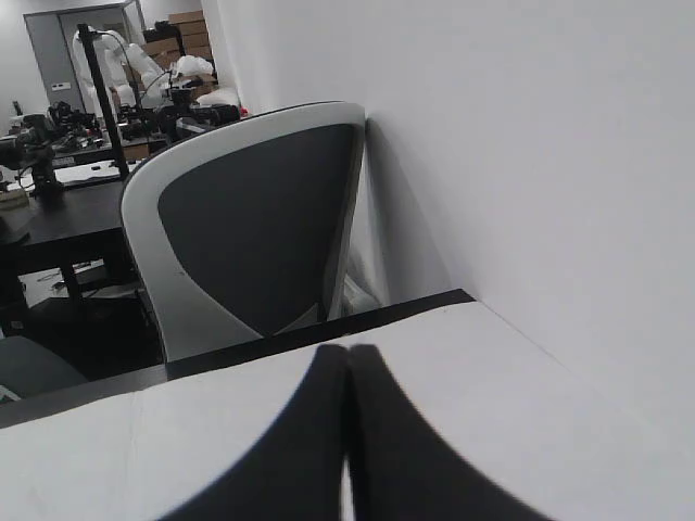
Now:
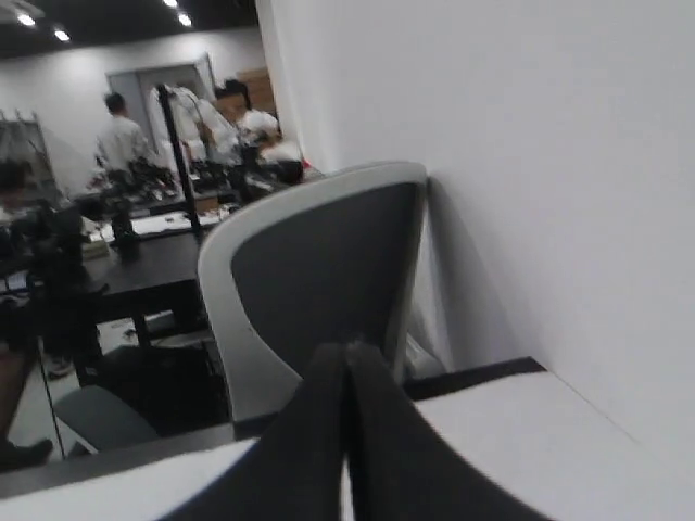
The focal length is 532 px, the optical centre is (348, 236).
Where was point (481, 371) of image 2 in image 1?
[415, 304]
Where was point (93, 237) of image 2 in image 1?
[12, 186]
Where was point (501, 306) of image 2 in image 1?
[434, 245]
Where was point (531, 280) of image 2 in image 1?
[463, 217]
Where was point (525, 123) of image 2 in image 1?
[459, 56]
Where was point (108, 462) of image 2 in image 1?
[33, 410]
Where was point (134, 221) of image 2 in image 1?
[57, 170]
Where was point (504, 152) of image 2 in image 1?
[438, 88]
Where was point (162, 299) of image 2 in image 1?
[90, 247]
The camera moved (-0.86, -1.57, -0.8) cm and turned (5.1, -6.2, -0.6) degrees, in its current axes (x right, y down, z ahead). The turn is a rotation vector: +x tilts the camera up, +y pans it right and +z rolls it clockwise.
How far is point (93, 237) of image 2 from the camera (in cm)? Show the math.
In image 1: (12, 186)
Lens distortion: small
Corrected for the turn = (12, 186) rotated by (-5.1, 6.2, 0.6) degrees = (89, 232)
Shift in y = 232 - 237 = -5 px, too small to triangulate
Estimated depth ≈ 196.6 cm
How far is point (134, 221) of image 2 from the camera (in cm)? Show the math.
In image 1: (57, 170)
Lens distortion: small
Corrected for the turn = (57, 170) rotated by (-5.1, 6.2, 0.6) degrees = (130, 217)
Shift in x = 130 - 134 = -4 px, too small to triangulate
Estimated depth ≈ 232.7 cm
